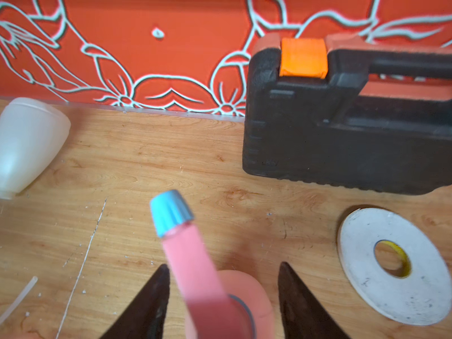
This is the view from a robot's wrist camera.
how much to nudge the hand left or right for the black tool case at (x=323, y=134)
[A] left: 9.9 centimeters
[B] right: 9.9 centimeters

[B] right: 9.9 centimeters

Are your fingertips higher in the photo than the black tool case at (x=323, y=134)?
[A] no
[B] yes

[A] no

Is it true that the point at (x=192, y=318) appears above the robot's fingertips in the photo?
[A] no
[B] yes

[A] no

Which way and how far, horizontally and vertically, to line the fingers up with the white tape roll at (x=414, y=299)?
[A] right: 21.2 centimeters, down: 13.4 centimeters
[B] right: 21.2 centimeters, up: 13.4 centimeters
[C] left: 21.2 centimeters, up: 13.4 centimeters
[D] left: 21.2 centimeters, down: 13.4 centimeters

[A] right: 21.2 centimeters, down: 13.4 centimeters

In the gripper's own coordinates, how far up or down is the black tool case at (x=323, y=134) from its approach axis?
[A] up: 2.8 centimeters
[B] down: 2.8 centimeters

[A] up: 2.8 centimeters

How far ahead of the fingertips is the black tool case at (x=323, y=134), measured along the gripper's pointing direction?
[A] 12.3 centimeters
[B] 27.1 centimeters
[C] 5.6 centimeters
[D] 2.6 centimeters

[A] 12.3 centimeters

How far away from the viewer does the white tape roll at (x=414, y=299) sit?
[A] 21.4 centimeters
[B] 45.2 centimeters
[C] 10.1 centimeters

[A] 21.4 centimeters

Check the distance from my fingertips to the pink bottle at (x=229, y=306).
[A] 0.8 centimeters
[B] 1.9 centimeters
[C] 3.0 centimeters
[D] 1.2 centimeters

[C] 3.0 centimeters

